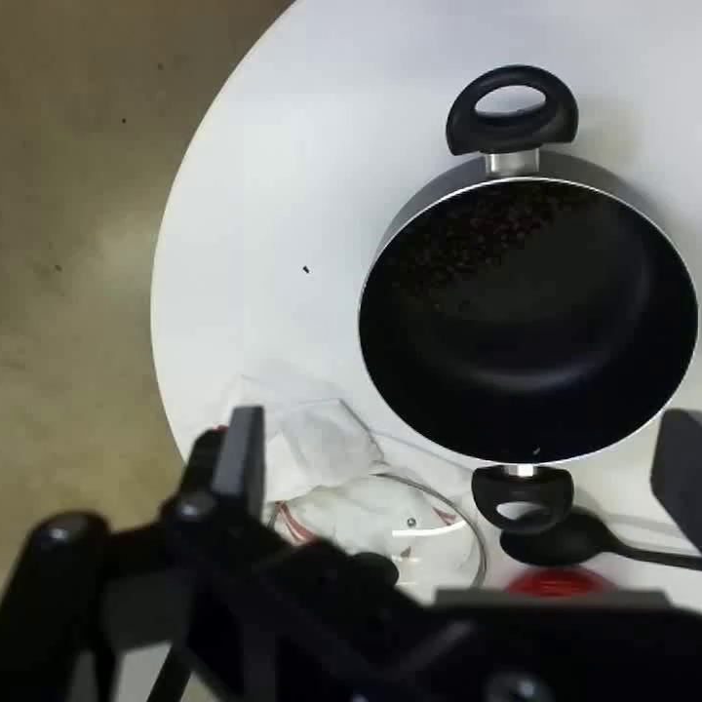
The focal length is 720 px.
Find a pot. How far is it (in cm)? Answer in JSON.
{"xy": [531, 303], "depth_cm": 64.3}
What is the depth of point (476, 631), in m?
0.081
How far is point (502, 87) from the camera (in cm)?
51.1
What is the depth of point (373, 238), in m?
0.651
